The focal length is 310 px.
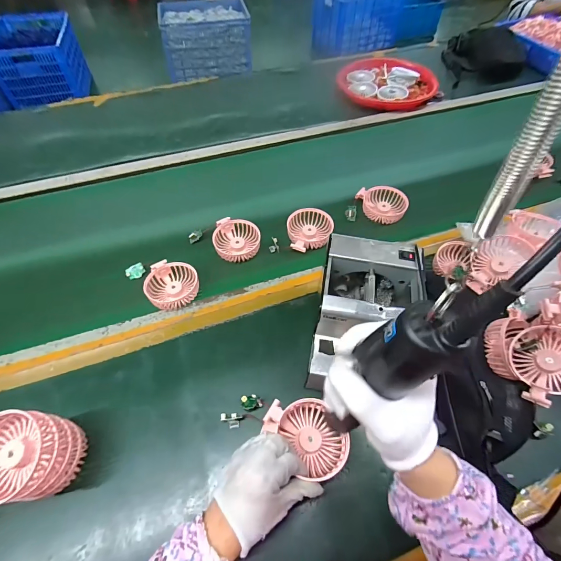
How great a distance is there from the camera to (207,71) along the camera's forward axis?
2.231 metres

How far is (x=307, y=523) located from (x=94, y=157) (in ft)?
2.939

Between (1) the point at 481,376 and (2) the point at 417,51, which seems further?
(2) the point at 417,51

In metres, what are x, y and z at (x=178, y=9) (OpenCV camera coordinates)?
(-0.691, -1.834, 2.161)

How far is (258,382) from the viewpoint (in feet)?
1.517

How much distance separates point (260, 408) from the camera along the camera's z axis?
1.450ft

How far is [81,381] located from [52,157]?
2.095ft

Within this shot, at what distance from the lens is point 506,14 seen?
1177mm

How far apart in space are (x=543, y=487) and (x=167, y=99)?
1231 millimetres

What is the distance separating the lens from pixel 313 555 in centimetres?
36.3

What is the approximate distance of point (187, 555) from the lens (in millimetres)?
300

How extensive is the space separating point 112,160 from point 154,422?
0.655 m

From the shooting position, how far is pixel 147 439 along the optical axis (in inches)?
16.86

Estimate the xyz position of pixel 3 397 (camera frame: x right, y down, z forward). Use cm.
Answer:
(-40.4, 17.1, 45.3)

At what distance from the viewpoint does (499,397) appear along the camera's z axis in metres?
0.392

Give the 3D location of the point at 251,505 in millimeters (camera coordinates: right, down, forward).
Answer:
(-29, 220, 302)

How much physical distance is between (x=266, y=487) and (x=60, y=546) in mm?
269

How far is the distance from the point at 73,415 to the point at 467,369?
536 mm

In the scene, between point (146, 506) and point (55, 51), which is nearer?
point (146, 506)

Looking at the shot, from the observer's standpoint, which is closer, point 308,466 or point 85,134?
point 308,466

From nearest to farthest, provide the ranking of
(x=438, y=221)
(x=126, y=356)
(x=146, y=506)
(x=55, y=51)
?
(x=146, y=506) < (x=126, y=356) < (x=438, y=221) < (x=55, y=51)

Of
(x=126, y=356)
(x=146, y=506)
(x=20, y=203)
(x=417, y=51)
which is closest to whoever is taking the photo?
(x=146, y=506)

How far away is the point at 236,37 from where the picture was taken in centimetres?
208.9
